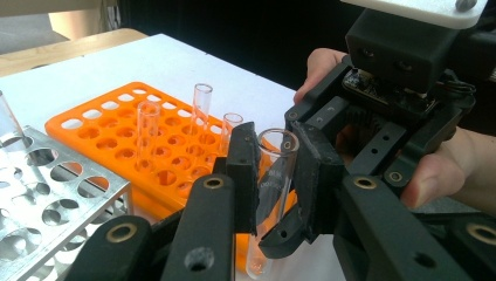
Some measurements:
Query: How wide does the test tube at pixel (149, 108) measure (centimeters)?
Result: About 1.4 centimeters.
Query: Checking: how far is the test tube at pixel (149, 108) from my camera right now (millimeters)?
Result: The camera is 184 millimeters from the test tube at pixel (149, 108).
